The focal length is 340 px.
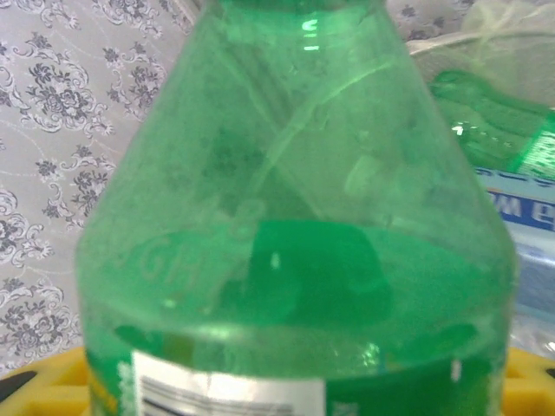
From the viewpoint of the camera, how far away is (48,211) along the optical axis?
0.27 meters

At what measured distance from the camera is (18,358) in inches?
10.11

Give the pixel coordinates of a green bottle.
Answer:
(287, 217)

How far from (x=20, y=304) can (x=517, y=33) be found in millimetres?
377

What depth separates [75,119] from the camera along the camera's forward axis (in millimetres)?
280

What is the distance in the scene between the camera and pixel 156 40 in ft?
1.11

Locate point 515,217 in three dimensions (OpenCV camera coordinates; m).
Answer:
(0.103, 0.004, 0.148)

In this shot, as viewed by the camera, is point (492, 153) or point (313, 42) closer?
point (492, 153)

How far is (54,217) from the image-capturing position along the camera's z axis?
271 mm

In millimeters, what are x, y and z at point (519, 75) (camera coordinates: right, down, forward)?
(144, -80, 203)

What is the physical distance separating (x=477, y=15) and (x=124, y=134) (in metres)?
0.29

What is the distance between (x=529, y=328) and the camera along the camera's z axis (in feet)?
0.49

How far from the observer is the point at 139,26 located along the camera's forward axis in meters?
0.32

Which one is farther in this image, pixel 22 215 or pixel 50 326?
pixel 50 326

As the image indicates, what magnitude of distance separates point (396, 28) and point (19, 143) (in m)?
0.36

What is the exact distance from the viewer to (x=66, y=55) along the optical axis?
0.884 ft

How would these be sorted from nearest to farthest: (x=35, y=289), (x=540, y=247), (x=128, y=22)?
(x=540, y=247)
(x=35, y=289)
(x=128, y=22)

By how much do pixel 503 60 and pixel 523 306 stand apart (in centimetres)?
14.3
